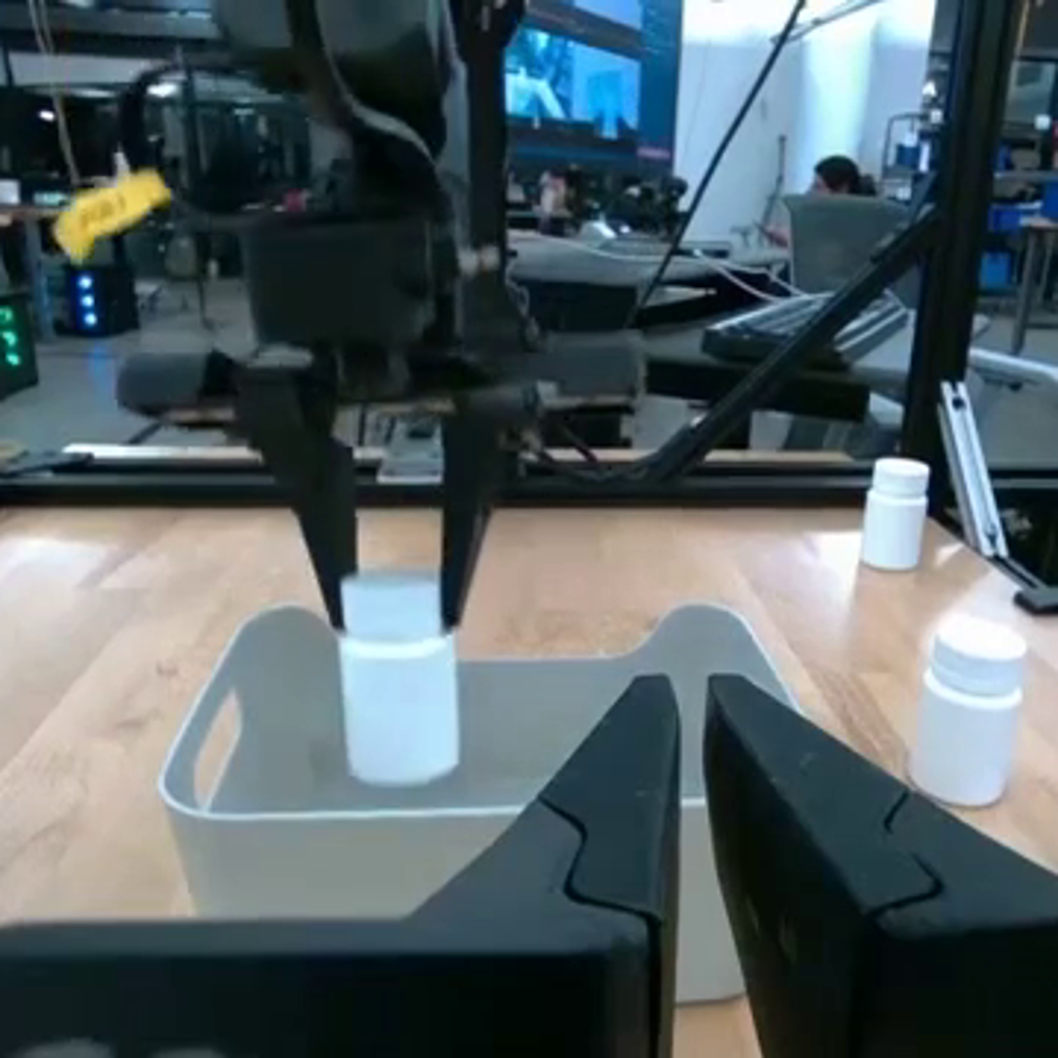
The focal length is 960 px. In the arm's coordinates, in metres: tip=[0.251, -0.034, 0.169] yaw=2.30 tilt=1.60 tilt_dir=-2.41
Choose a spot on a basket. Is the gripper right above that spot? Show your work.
Basket: pixel (236, 733)
Spot straight below the gripper: below the image
Offset right in the image: about -0.137 m
Offset up in the image: about 0.205 m
Image right, in the arm's axes = (cos(yaw), sin(yaw)) = (cos(2.30), sin(2.30)) = (-0.666, 0.746)
Image up, in the arm's axes = (-sin(yaw), cos(yaw)) = (-0.746, -0.666)
Move = offset right * image right + offset up * image up = -0.137 * (-0.666, 0.746) + 0.205 * (-0.746, -0.666) = (-0.062, -0.239) m
Target = tip + move = (0.251, -0.034) + (-0.062, -0.239) = (0.189, -0.273) m
Length of the move = sqrt((-0.062)^2 + (-0.239)^2) = 0.247 m
Lined up (within 0.02 m)? 0.247 >= 0.02, so no
